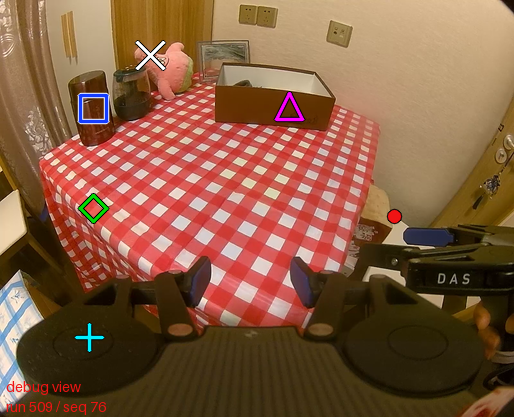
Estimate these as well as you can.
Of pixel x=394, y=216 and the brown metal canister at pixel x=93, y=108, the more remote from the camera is pixel x=394, y=216.
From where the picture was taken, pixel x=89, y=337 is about 5 centimeters away.
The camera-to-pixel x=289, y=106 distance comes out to 63 centimeters.
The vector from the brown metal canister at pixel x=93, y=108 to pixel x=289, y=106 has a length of 54 centimeters.
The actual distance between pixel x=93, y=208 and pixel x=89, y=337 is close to 46 centimeters.
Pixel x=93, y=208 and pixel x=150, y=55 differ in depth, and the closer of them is pixel x=93, y=208.
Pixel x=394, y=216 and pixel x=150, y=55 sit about 116 centimeters from each other.
